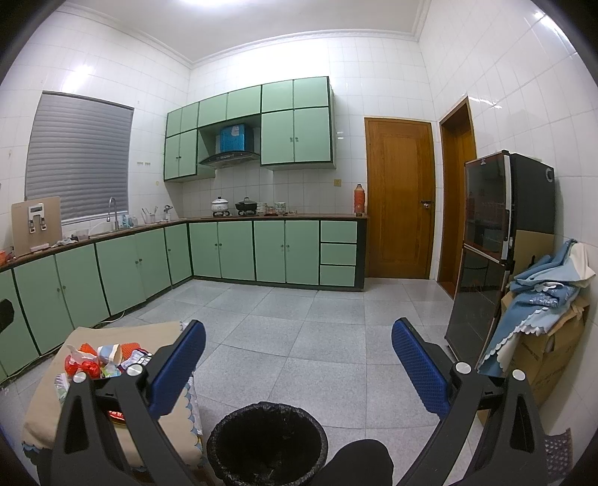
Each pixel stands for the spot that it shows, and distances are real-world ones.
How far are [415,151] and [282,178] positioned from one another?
67.48 inches

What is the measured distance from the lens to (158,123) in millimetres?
2405

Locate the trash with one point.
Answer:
[108, 354]

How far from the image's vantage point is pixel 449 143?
82.28 inches

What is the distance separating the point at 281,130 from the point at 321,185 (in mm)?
828

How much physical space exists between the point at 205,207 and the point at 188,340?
10.980 feet

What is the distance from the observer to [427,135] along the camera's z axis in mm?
2267

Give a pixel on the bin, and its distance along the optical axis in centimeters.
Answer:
(267, 445), 60.1 centimeters

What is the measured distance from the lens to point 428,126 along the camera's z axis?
222.8 centimetres

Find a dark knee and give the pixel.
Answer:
(359, 464)

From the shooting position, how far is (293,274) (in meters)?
2.464

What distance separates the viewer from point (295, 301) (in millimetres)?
2198

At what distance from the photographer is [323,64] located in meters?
2.311

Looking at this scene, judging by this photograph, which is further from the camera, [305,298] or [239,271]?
[239,271]

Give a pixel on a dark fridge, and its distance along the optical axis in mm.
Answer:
(490, 239), 829 mm

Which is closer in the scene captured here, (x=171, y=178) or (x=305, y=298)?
(x=305, y=298)

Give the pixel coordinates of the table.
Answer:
[45, 404]

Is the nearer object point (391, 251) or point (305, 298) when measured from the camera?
point (305, 298)

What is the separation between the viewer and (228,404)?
92.5 centimetres

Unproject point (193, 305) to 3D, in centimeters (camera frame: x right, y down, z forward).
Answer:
(-103.2, 49.5, 203.8)

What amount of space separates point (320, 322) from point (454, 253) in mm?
1906

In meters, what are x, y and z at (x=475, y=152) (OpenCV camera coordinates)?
(1.545, -0.902, 1.426)
